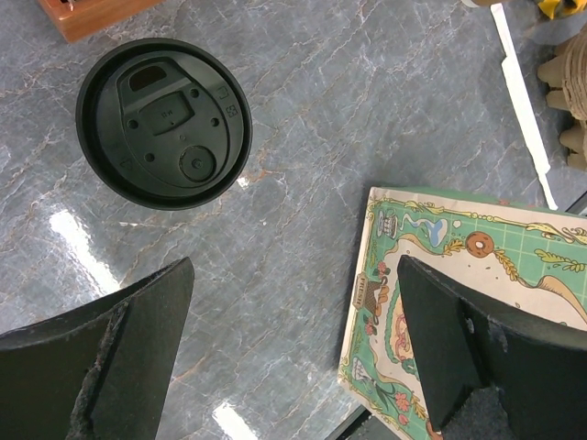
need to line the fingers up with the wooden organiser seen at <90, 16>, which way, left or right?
left
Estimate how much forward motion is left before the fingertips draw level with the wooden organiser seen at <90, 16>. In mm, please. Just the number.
146
